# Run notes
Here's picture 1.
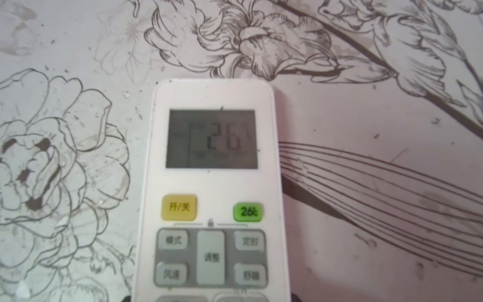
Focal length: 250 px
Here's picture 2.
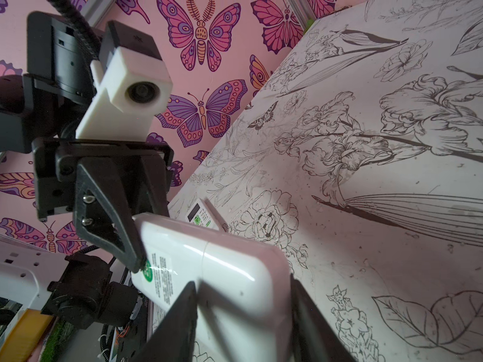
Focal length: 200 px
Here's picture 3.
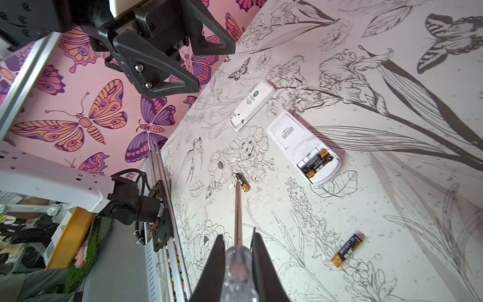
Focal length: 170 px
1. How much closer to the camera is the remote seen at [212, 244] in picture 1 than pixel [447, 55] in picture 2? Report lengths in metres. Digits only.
0.140
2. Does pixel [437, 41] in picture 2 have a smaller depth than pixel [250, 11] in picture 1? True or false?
False.
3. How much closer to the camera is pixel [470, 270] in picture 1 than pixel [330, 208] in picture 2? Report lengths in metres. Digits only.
0.118
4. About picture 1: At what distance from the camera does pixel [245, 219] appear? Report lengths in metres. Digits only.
0.092
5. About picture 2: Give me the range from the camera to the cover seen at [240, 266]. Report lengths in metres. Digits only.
0.079
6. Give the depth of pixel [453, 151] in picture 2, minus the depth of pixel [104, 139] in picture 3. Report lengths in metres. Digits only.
-0.457
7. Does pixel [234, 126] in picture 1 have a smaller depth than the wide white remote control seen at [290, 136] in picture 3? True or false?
True.
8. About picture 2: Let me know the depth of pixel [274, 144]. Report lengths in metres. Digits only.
0.382
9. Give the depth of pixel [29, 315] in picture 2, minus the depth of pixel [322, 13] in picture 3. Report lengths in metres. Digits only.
0.164
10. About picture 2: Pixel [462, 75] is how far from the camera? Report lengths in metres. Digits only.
0.204
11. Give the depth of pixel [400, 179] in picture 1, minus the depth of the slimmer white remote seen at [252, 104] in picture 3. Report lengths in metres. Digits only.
-0.272
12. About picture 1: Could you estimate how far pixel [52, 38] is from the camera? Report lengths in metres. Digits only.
0.140
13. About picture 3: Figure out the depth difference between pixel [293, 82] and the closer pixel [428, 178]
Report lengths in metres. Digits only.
0.179
